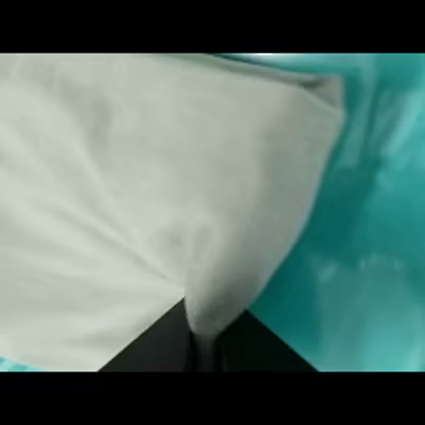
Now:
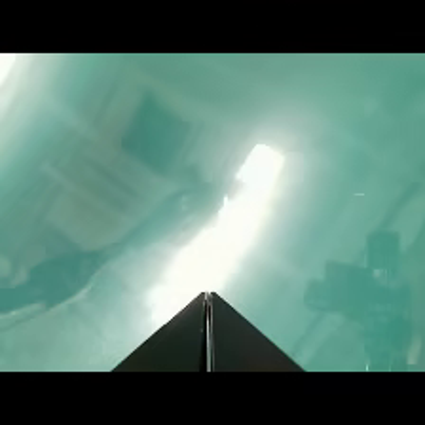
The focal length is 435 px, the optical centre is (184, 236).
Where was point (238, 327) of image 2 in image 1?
on the gripper
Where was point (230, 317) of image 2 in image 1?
on the gripper
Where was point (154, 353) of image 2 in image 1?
on the gripper
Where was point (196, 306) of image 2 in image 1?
on the gripper
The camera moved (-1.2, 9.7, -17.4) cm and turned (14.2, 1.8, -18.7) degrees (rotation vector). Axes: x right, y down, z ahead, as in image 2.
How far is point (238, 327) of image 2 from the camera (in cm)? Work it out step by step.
In image 1: it moves with the camera, so can't triangulate
Estimated depth ~ 13.1 cm
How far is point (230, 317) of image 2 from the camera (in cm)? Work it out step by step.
In image 1: it moves with the camera, so can't triangulate
Estimated depth ~ 13.9 cm
